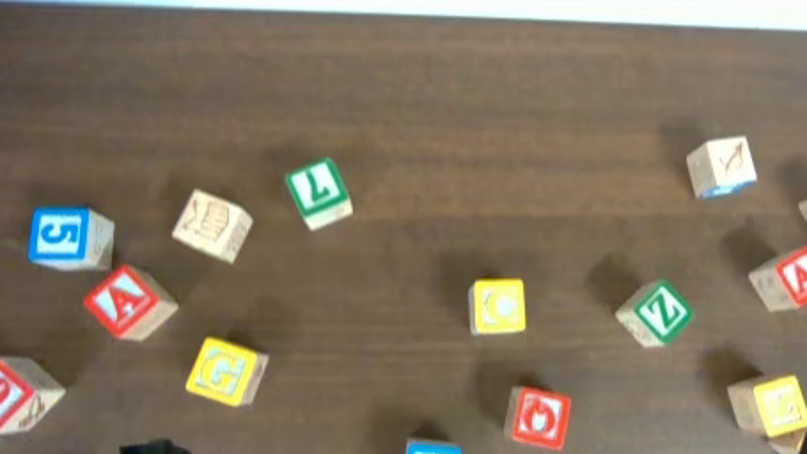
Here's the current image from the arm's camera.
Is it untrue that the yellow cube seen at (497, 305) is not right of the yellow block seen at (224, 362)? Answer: Yes.
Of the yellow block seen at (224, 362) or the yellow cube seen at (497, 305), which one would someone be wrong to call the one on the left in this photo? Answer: The yellow cube.
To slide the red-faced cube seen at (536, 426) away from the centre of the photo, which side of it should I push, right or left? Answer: Left.
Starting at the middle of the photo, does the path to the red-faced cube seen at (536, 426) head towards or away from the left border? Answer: Away from.
